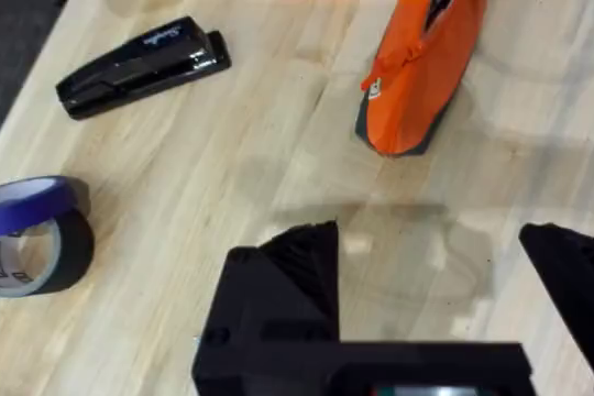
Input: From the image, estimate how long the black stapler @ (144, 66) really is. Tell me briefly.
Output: Probably 175 millimetres.
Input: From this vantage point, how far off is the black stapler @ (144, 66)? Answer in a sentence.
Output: The camera is 399 millimetres from the black stapler @ (144, 66).
